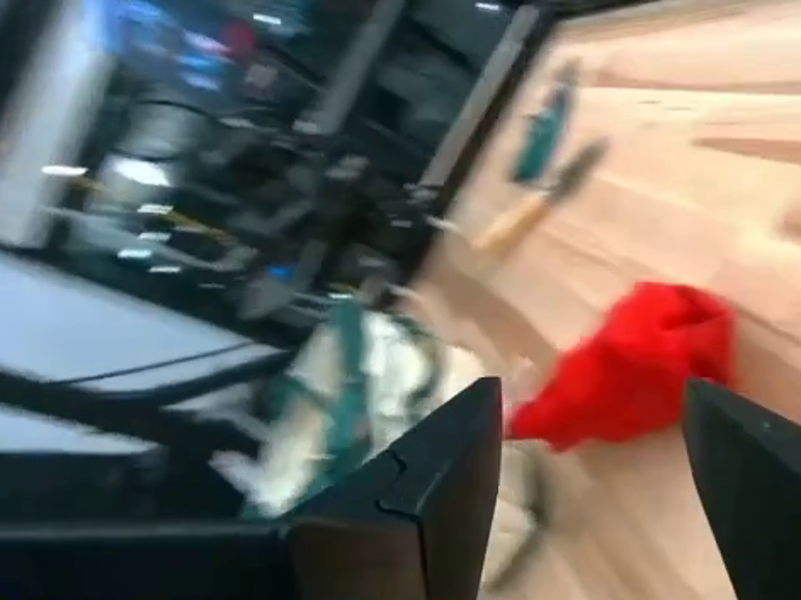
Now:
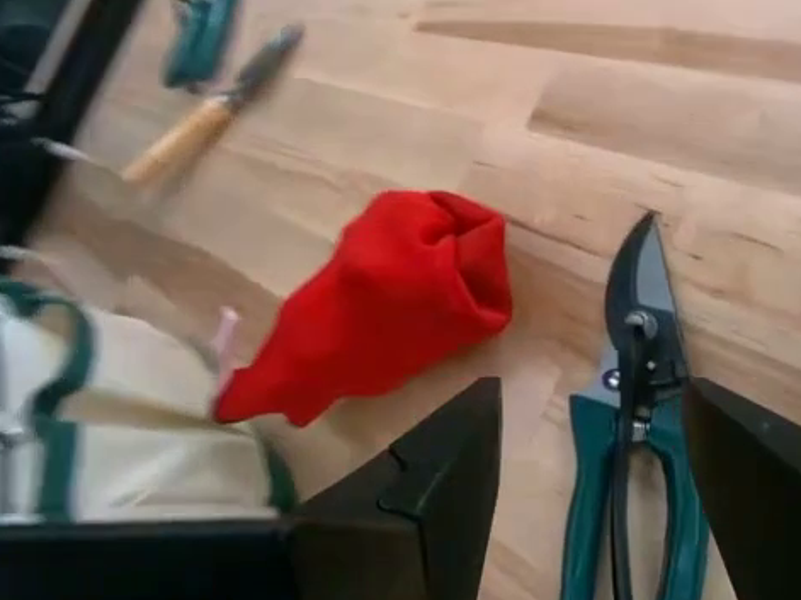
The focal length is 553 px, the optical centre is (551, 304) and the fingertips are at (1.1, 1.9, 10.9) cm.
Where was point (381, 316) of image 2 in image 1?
[624, 381]
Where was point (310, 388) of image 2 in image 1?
[568, 425]
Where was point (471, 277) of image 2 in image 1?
[698, 362]
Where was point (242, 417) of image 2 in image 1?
[523, 437]
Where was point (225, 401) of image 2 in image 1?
[515, 424]
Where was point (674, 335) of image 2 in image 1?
out of view
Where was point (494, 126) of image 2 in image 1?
[746, 230]
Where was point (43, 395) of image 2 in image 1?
[413, 395]
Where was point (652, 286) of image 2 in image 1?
out of view
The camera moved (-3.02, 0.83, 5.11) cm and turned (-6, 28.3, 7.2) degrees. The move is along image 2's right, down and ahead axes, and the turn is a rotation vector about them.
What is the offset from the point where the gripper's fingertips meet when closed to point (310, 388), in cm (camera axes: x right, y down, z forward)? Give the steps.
Match in image 1: (568, 425)
Lens distortion: small, but there's too little parallax to triangulate reliably
Estimated depth ≈ 22.3 cm
Right of the camera = (x - centre x) × depth / focal length = (310 - 551) × 22.3 / 553 = -9.7 cm
Down from the camera = (y - centre y) × depth / focal length = (388 - 304) × 22.3 / 553 = 3.4 cm
Offset = (right, down, depth) - fingertips = (-9.7, 3.4, 22.3) - (1.1, 1.9, 10.9) = (-10.8, 1.5, 11.4) cm
If I closed now, would that point be between the fingertips? no
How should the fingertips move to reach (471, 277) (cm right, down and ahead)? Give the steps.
Match in image 1: (698, 362)
Lens distortion: small
With the camera's turn undone = (698, 362) rotated by (6, -28.3, -7.2) degrees = (422, 301)
Shift in x = 422 - 471 = -49 px
Pixels from centre = 422 - 551 = -129 px
Depth = (focal length × move right - pixels from centre × move ahead) / shift = (553 × (-3.02) - (-129) × 5.11) / (-49) = (-1670.06 - (-659.19)) / (-49) = -1010.87 / (-49) = 20.6 cm
Right of the camera = (x - centre x) × depth / focal length = (471 - 551) × 20.6 / 553 = -3.0 cm
Down from the camera = (y - centre y) × depth / focal length = (277 - 304) × 20.6 / 553 = -1.0 cm
Offset = (right, down, depth) - fingertips = (-3.0, -1.0, 20.6) - (1.1, 1.9, 10.9) = (-4.1, -2.9, 9.7) cm
If I closed now, would that point be between the fingertips? no
